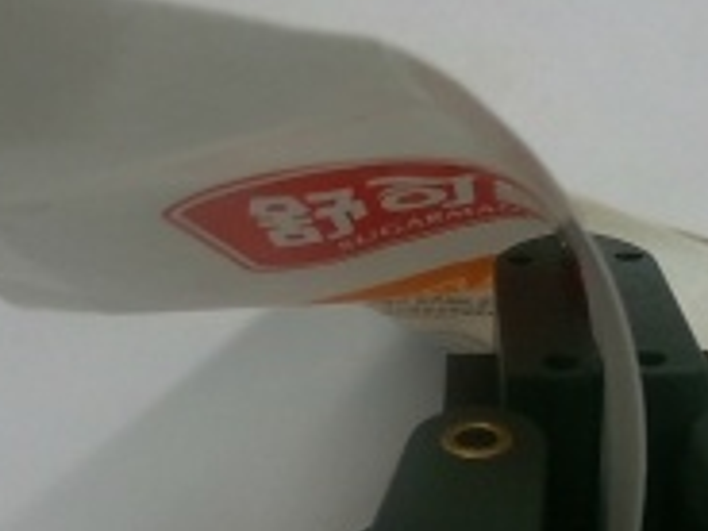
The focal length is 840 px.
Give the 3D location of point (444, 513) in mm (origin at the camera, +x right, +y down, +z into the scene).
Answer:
(7, 20, 66)

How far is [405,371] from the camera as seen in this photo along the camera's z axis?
21.7 cm

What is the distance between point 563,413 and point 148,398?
0.161 meters

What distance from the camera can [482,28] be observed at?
28.6 cm

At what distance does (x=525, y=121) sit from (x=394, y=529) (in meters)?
0.212

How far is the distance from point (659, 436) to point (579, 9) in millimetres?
237

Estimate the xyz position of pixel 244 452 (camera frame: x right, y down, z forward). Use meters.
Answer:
(-0.026, 0.046, 0.212)

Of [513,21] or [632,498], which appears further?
[513,21]

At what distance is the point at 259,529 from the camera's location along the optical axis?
0.657 feet

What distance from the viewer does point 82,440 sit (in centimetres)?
22.1

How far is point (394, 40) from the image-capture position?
0.949 ft

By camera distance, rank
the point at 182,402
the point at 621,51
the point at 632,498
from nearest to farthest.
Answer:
the point at 632,498, the point at 182,402, the point at 621,51

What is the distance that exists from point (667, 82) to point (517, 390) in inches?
8.25

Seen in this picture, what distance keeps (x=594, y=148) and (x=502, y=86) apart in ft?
0.127

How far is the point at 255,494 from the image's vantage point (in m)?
0.205

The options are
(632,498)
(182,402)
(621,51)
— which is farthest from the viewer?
(621,51)

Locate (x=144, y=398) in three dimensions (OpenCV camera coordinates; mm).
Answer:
(-52, 35, 226)

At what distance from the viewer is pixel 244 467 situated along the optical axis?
210mm

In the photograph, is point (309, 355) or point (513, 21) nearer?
point (309, 355)

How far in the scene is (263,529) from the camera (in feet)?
0.656

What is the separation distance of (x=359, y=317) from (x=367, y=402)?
0.083 ft

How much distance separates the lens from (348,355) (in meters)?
0.223

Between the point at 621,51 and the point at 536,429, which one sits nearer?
the point at 536,429
